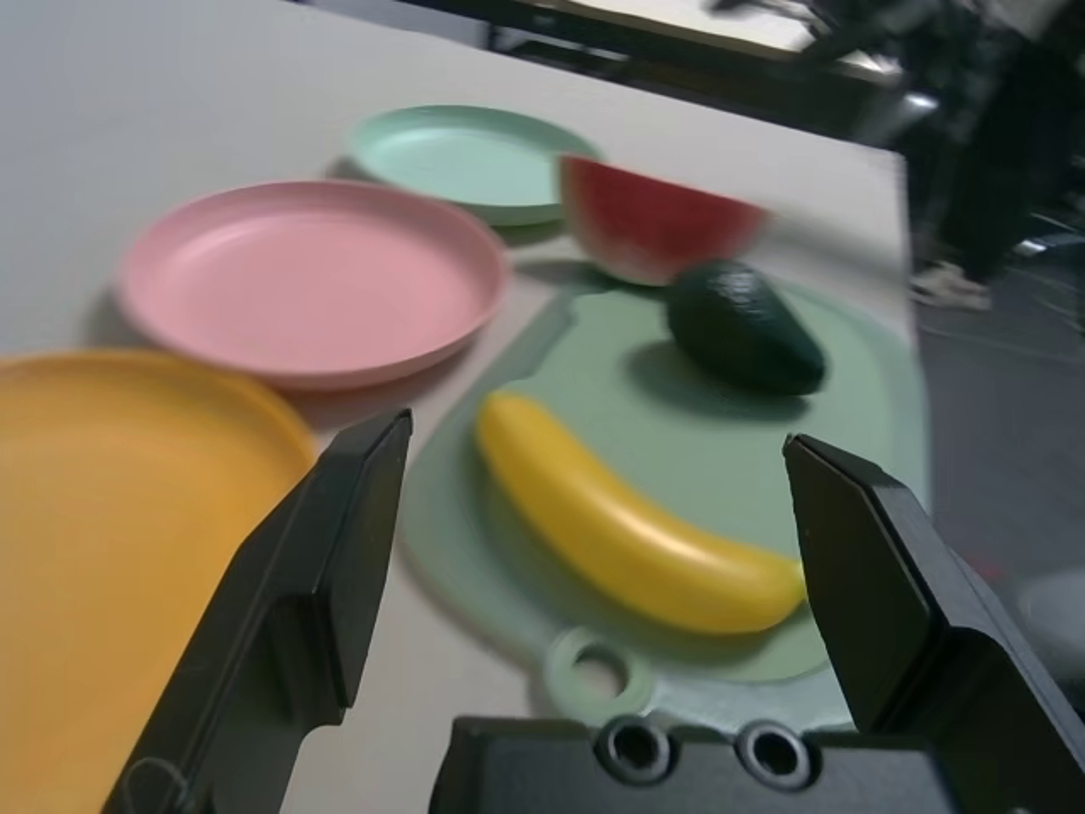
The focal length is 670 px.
Before I do anything, I need to know how wide the red watermelon wedge at pixel x=646, y=228 is. Reply in plain English.
Answer:
My estimate is 2.4 inches.
Would the avocado at pixel x=729, y=321 make it through a 1 inch-wide passage?
Answer:
No
What's the end-to-end length of the avocado at pixel x=729, y=321? Reply in plain English.
Answer:
It comes to about 3.2 inches.
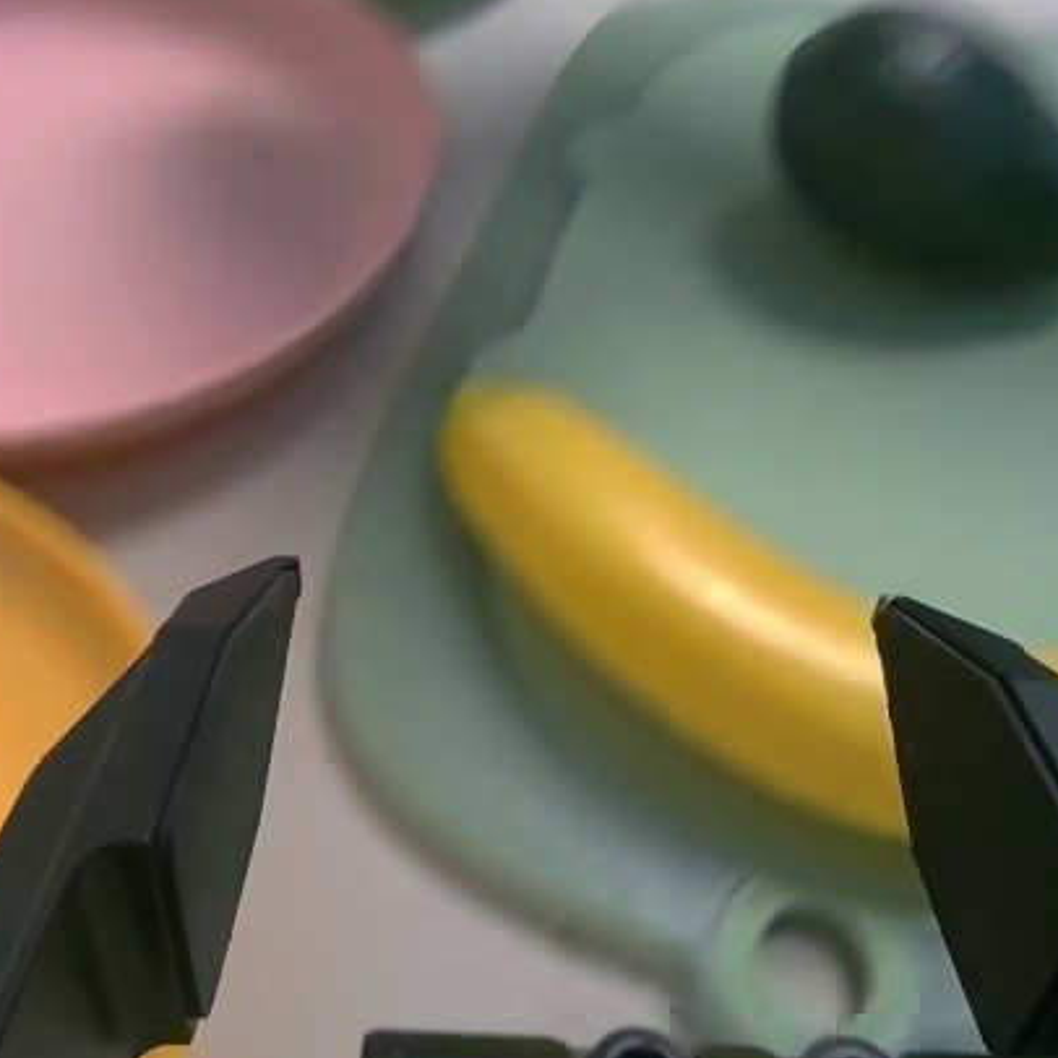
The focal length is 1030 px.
What's the end-to-end length of the dark green avocado at pixel x=915, y=139? Reply in plain English.
Answer:
It comes to about 3.3 inches.
